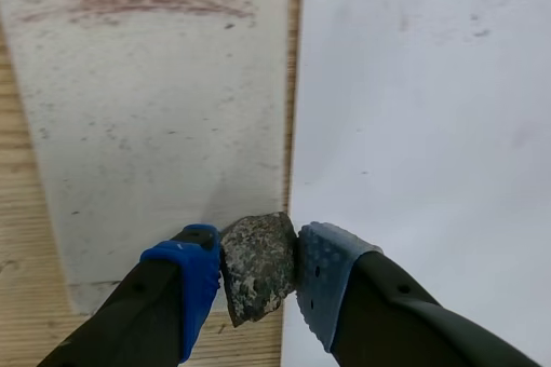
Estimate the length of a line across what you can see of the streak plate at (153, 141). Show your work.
Physical size ≈ 5.9 cm
Opposite edges: (35, 146), (283, 146)
Apparent size = 283 - 35 = 248 px
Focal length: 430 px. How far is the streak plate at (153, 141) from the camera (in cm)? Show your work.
Depth = focal length × physical size / apparent size = 430 × 5.9 / 248 = 10.2 cm
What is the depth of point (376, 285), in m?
0.100
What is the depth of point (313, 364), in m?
0.159
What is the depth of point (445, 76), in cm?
11.2
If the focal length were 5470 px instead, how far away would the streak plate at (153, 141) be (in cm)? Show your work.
Depth = focal length × physical size / apparent size = 5470 × 5.9 / 248 = 130.1 cm
